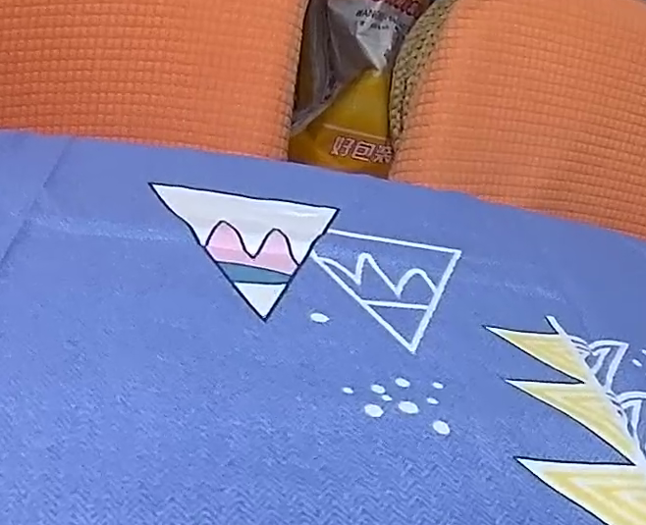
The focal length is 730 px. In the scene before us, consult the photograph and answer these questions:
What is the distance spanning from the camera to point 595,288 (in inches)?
14.00

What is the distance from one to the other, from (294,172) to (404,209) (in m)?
0.062

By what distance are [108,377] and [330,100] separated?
2.282 ft

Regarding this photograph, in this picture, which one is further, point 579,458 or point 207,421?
point 579,458

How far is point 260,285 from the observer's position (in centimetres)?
28.6

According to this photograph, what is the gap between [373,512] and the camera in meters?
0.193

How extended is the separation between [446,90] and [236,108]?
5.77 inches

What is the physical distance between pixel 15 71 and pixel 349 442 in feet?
1.286

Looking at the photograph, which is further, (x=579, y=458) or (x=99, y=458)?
(x=579, y=458)

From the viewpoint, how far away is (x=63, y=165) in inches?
13.42

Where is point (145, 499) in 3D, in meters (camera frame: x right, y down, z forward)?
(-0.048, 0.059, 0.181)

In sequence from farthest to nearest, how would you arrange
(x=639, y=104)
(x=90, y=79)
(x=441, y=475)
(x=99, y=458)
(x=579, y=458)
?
(x=639, y=104) > (x=90, y=79) > (x=579, y=458) > (x=441, y=475) > (x=99, y=458)

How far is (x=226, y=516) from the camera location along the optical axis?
0.597 feet

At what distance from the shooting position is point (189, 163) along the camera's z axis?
0.372 meters

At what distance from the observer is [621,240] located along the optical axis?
1.399 ft

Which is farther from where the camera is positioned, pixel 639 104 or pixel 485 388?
pixel 639 104

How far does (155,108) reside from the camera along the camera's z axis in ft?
1.642

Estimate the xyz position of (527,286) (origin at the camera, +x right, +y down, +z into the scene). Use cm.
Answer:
(9.7, 1.0, 34.0)

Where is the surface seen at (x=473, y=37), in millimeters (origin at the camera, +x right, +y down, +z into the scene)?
(100, -167, 509)

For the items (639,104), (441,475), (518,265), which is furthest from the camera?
(639,104)

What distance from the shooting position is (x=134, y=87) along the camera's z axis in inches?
19.47

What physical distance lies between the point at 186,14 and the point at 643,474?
419mm

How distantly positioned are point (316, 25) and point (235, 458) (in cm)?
75.3
